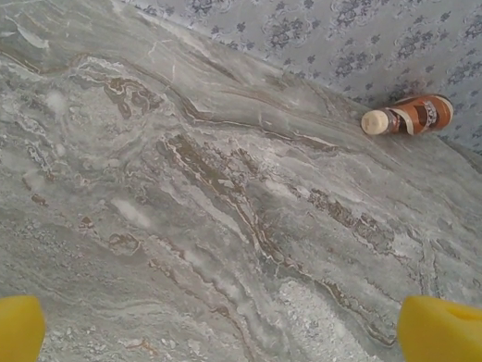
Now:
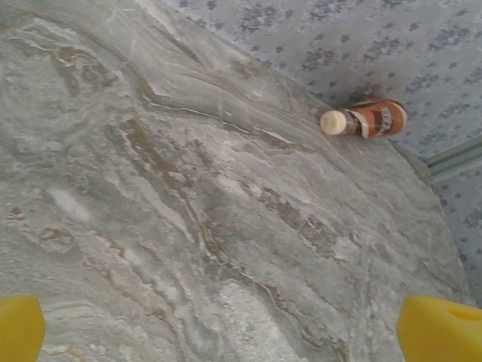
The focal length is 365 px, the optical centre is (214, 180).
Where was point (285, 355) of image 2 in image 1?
[354, 352]
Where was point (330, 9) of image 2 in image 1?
[356, 13]
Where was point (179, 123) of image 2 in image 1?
[223, 135]
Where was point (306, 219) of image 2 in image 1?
[359, 218]
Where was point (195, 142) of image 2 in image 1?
[240, 151]
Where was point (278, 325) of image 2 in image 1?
[342, 322]
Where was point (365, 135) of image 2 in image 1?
[411, 131]
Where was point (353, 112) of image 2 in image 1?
[395, 109]
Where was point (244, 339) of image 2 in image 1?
[309, 335]
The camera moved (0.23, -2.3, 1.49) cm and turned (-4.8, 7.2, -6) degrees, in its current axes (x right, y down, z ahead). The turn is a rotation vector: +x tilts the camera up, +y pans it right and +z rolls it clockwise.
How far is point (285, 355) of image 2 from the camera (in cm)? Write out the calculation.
In image 1: (354, 352)
Lens distortion: small
Corrected for the turn = (354, 352) rotated by (4.8, -7.2, 6) degrees = (284, 321)
Disparity in y = 321 - 355 = -34 px
Pixels from centre = 321 - 180 = 141 px
Depth = (focal length · move down - pixels from centre · move ahead) / disparity = (365 · (-2.3) - 141 · 1.49) / (-34) = (-839.5 - 210.09) / (-34) = -1049.59 / (-34) = 30.9 cm
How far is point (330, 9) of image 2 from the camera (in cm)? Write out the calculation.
In image 1: (356, 13)
Lens distortion: small
Corrected for the turn = (356, 13) rotated by (4.8, -7.2, 6) degrees = (328, -4)
Disparity in y = -4 - 9 = -13 px
Pixels from centre = -4 - 180 = -184 px
Depth = (focal length · move down - pixels from centre · move ahead) / disparity = (365 · (-2.3) - (-184) · 1.49) / (-13) = (-839.5 - (-274.16)) / (-13) = -565.34 / (-13) = 43.5 cm
